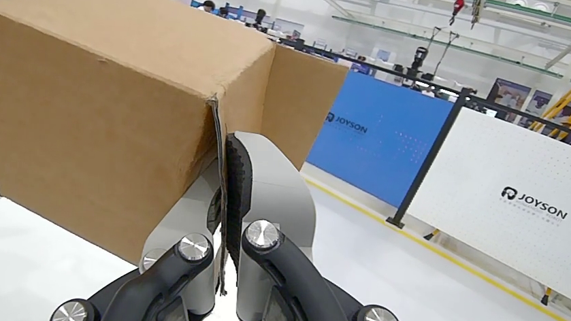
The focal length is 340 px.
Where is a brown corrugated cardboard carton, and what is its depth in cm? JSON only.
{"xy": [95, 123], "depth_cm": 11.0}
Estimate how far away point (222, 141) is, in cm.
10.3
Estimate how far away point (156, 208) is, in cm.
11.9
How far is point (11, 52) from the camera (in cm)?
10.7
